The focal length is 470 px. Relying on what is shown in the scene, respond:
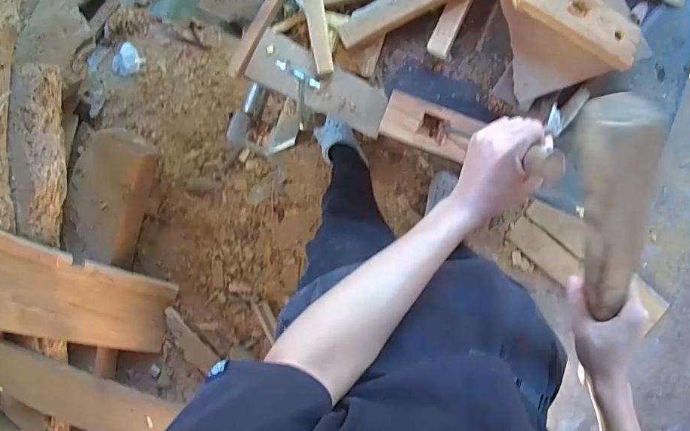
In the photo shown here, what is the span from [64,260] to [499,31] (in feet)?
4.615

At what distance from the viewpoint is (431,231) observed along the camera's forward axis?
1.584 feet

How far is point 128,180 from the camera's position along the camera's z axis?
1425 mm

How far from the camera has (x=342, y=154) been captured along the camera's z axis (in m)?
1.333

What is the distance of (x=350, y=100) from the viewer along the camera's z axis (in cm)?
69.1

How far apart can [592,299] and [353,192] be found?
704mm

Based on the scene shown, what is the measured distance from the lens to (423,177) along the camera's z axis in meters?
1.420

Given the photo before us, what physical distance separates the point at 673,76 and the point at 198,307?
1615 millimetres

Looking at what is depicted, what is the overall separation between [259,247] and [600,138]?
1.348m

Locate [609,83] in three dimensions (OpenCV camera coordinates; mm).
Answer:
(403, -205, 612)

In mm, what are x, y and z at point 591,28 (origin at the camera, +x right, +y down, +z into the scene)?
(325, -255, 527)

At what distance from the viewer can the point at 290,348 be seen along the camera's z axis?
414mm

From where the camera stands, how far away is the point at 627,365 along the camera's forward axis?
407 mm

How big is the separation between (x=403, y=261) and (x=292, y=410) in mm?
191

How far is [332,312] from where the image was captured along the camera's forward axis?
43.0cm

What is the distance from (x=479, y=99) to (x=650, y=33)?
31.6 cm

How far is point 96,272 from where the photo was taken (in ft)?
4.610

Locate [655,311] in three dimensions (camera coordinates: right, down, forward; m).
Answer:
(1.022, 0.340, 1.281)
